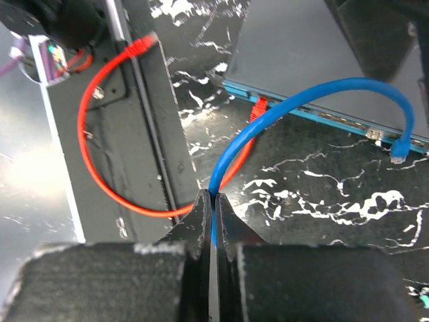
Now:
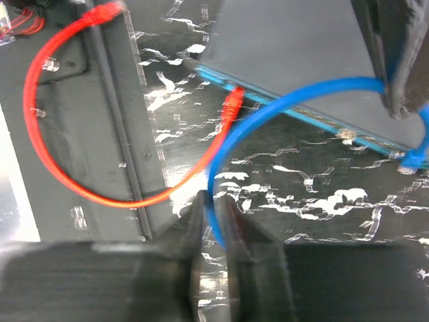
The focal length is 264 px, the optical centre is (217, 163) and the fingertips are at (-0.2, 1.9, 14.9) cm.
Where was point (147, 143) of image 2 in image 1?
[180, 156]
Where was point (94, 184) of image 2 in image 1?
[133, 196]
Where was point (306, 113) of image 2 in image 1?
[329, 116]
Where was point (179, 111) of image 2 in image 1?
[208, 125]
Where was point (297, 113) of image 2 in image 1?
[320, 118]
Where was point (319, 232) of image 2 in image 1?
[354, 238]
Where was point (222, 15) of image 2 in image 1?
[242, 34]
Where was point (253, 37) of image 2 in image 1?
[272, 51]
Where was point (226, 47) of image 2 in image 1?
[247, 62]
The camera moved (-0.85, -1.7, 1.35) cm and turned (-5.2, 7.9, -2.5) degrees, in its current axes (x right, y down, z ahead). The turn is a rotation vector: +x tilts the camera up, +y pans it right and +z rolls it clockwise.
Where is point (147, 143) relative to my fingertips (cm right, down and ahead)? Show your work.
Match in image 1: (180, 156)
Lens distortion: small
With the camera's turn undone = (180, 156) rotated by (5.2, -7.9, 2.5) degrees = (142, 129)
Shift in y = 129 - 143 = -14 px
Pixels from centre = 129 - 163 = -34 px
Depth = (focal length × move down - pixels from centre × move ahead) / shift = (264 × (-1.7) - (-34) × 1.35) / (-14) = (-448.8 - (-45.9)) / (-14) = -402.9 / (-14) = 28.8 cm
Right of the camera = (x - centre x) × depth / focal length = (147 - 217) × 28.8 / 264 = -7.6 cm
Down from the camera = (y - centre y) × depth / focal length = (143 - 163) × 28.8 / 264 = -2.2 cm
Offset = (right, down, depth) - fingertips = (-7.6, -2.2, 28.8) - (-0.2, 1.9, 14.9) = (-7.4, -4.1, 13.9) cm
Between the fingers? no
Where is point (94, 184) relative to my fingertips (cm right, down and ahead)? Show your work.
Match in image 1: (133, 196)
Lens distortion: small
With the camera's turn undone = (133, 196) rotated by (5.2, -7.9, 2.5) degrees = (91, 168)
Shift in y = 168 - 184 = -16 px
Pixels from centre = 168 - 163 = 5 px
Depth = (focal length × move down - pixels from centre × move ahead) / shift = (264 × (-1.7) - 5 × 1.35) / (-16) = (-448.8 - 6.75) / (-16) = -455.55 / (-16) = 28.5 cm
Right of the camera = (x - centre x) × depth / focal length = (94 - 217) × 28.5 / 264 = -13.3 cm
Down from the camera = (y - centre y) × depth / focal length = (184 - 163) × 28.5 / 264 = 2.3 cm
Offset = (right, down, depth) - fingertips = (-13.3, 2.3, 28.5) - (-0.2, 1.9, 14.9) = (-13.1, 0.4, 13.6) cm
Between the fingers? no
